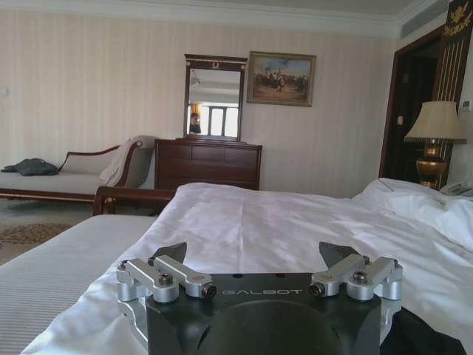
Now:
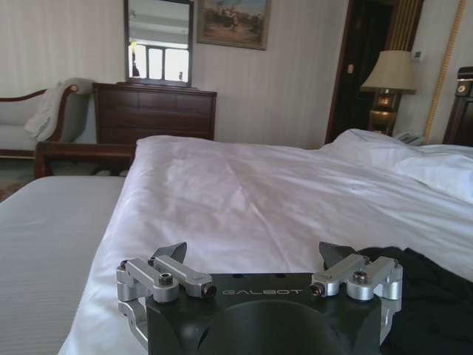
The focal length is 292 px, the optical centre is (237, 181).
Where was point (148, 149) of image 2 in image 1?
[181, 193]
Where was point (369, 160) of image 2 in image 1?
[393, 209]
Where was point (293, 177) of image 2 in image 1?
[299, 220]
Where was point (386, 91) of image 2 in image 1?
[432, 141]
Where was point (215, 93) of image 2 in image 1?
[260, 146]
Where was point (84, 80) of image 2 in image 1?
[149, 137]
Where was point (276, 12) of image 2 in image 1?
[320, 72]
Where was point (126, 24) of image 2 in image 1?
[186, 90]
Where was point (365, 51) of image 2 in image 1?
[415, 103]
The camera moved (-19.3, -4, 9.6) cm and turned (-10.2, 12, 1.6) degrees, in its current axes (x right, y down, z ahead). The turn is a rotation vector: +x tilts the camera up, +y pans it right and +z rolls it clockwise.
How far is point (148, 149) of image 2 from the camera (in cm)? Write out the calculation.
In image 1: (181, 193)
Lens distortion: small
With the camera's turn undone = (181, 193) rotated by (10.2, -12, -1.6) degrees = (113, 142)
Parallax in x = 113 - 148 = -35 px
Pixels from centre = 113 - 237 = -124 px
Depth = (focal length * move right - pixels from centre * move ahead) / parallax = (292 * (-19.3) - (-124) * 9.6) / (-35) = (-5635.6 - (-1190.4)) / (-35) = -4445.2 / (-35) = 127.0 cm
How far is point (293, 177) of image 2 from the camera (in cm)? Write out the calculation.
In image 1: (299, 220)
Lens distortion: small
With the camera's turn undone = (299, 220) rotated by (10.2, -12, -1.6) degrees = (237, 166)
Parallax in x = 237 - 293 = -56 px
Pixels from centre = 237 - 237 = 0 px
Depth = (focal length * move right - pixels from centre * move ahead) / parallax = (292 * (-19.3) - 0 * 9.6) / (-56) = (-5635.6 - 0) / (-56) = -5635.6 / (-56) = 100.6 cm
